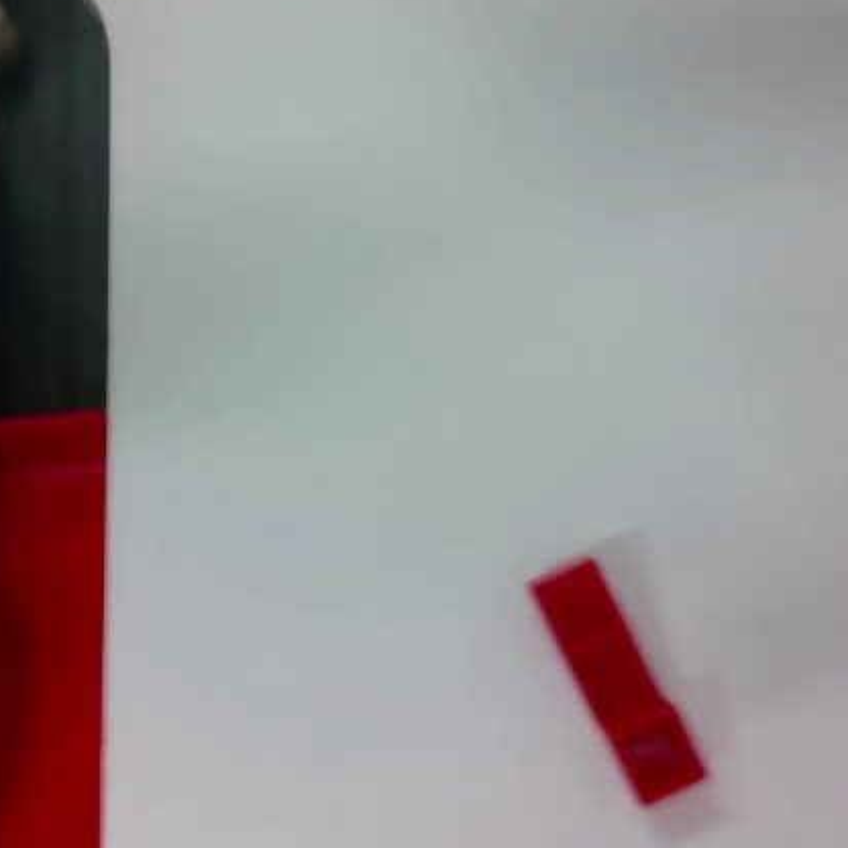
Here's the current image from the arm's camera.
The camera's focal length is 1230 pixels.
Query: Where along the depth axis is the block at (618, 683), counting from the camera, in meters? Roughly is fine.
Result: 0.26
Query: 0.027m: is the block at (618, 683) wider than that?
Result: nope
